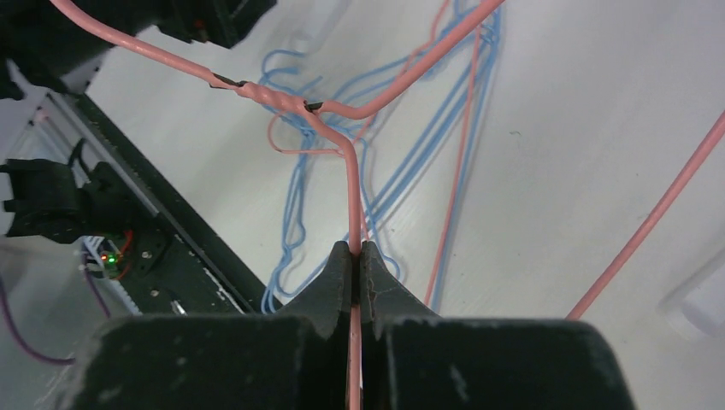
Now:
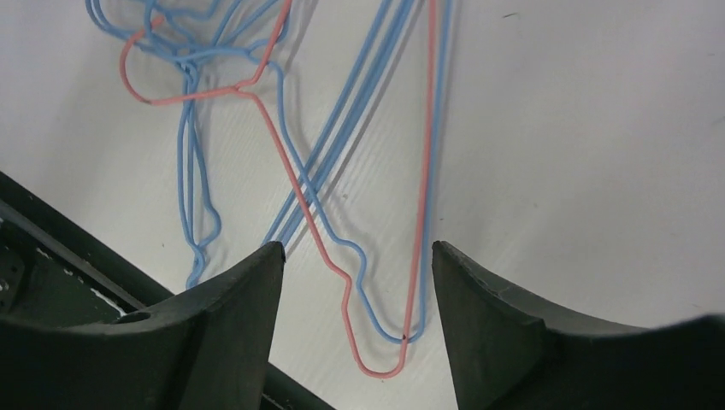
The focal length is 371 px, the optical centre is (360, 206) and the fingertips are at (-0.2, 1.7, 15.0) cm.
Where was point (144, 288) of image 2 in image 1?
[237, 274]
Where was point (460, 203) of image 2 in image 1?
[468, 246]
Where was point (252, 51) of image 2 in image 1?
[351, 130]
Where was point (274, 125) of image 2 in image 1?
[354, 177]
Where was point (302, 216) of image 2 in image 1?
[362, 237]
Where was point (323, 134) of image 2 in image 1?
[385, 187]
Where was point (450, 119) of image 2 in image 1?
[468, 191]
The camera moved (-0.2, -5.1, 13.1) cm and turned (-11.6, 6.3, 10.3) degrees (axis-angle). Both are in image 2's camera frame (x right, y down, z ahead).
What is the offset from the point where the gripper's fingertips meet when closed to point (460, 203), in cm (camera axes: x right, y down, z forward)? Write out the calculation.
Same point in image 1: (468, 246)
Lens distortion: small
Corrected for the turn = (468, 246) rotated by (11.6, -6.3, -10.3) degrees = (424, 155)
Disparity in y = 155 - 203 = -48 px
Pixels from centre = 155 - 206 = -51 px
Depth = (focal length * move down - pixels from centre * move ahead) / disparity = (371 * (-5.1) - (-51) * 13.1) / (-48) = (-1892.1 - (-668.1)) / (-48) = -1224 / (-48) = 25.5 cm
Right of the camera = (x - centre x) * depth / focal length = (460 - 360) * 25.5 / 371 = 6.9 cm
Down from the camera = (y - centre y) * depth / focal length = (203 - 206) * 25.5 / 371 = -0.2 cm
Offset = (right, down, depth) - fingertips = (6.9, -0.2, 25.5) - (-0.2, 1.7, 15.0) = (7.1, -1.9, 10.5) cm
Would closing now pinch that exact spot? no
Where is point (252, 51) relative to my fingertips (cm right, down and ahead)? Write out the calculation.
Same point in image 1: (351, 130)
Lens distortion: small
Corrected for the turn = (351, 130) rotated by (11.6, -6.3, -10.3) degrees = (286, 53)
Disparity in x = 286 - 252 = 34 px
Pixels from centre = 286 - 360 = -74 px
Depth = (focal length * move right - pixels from centre * move ahead) / disparity = (371 * (-0.2) - (-74) * 13.1) / 34 = (-74.2 - (-969.4)) / 34 = 895.2 / 34 = 26.3 cm
Right of the camera = (x - centre x) * depth / focal length = (252 - 360) * 26.3 / 371 = -7.7 cm
Down from the camera = (y - centre y) * depth / focal length = (51 - 206) * 26.3 / 371 = -11.0 cm
Offset = (right, down, depth) - fingertips = (-7.7, -11.0, 26.3) - (-0.2, 1.7, 15.0) = (-7.5, -12.7, 11.3) cm
Would closing now pinch that exact spot? no
